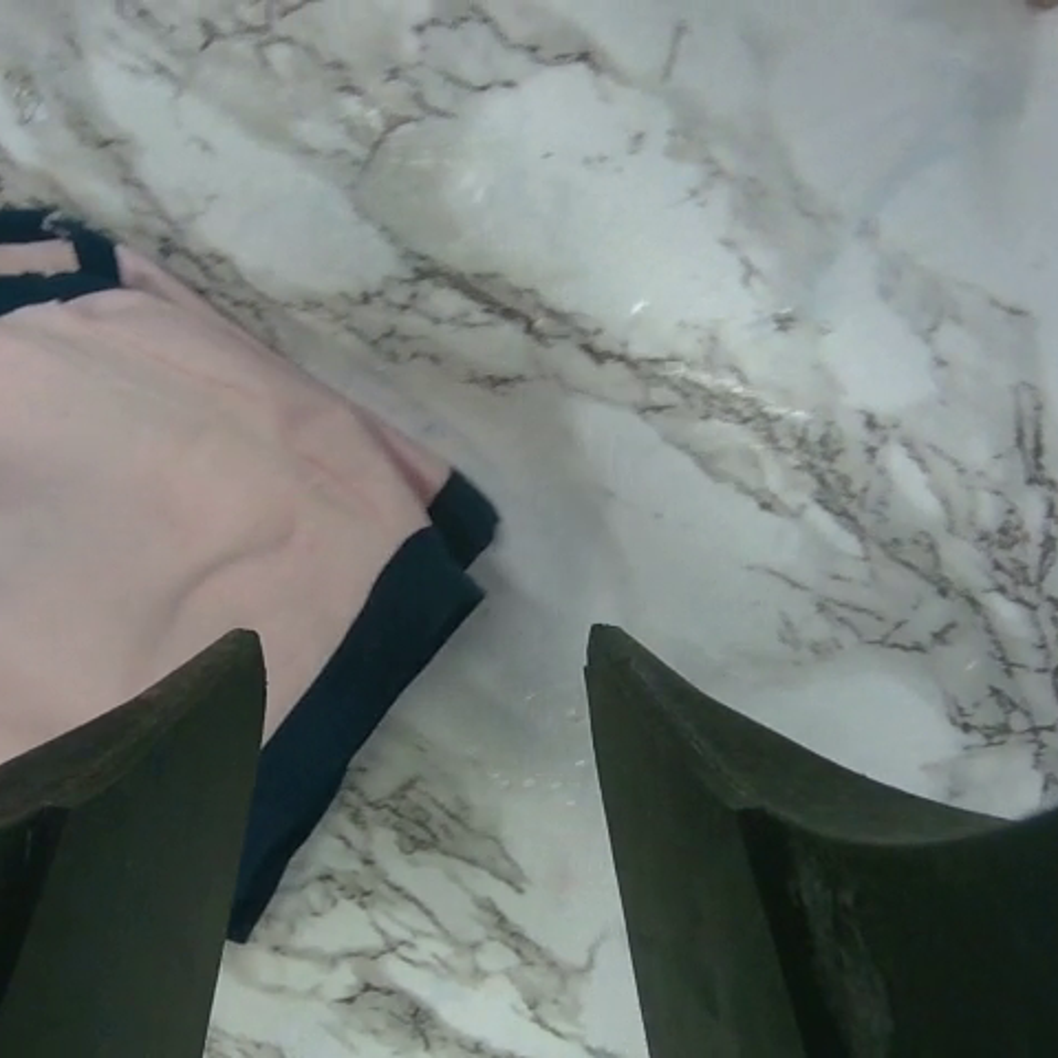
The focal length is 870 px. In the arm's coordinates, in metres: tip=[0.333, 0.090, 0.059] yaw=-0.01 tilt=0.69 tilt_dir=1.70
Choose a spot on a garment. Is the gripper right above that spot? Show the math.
Garment: at (34, 474)
Spot straight below the gripper: (443, 605)
Gap right in the picture ≈ -0.097 m
Gap up in the picture ≈ 0.024 m
Picture right, in the arm's axes = (cos(yaw), sin(yaw)) = (cos(-0.01), sin(-0.01)) = (1.000, -0.010)
Picture up, in the arm's axes = (-sin(yaw), cos(yaw)) = (0.010, 1.000)
Move = gap right × picture right + gap up × picture up = -0.097 × (1.000, -0.010) + 0.024 × (0.010, 1.000) = (-0.097, 0.025) m
New position = tip + move = (0.333, 0.090) + (-0.097, 0.025) = (0.236, 0.115) m
Length of the move = √((-0.097)² + 0.025²) = 0.100 m
Lined up (within 0.02 m)? 0.100 ≥ 0.02, so no
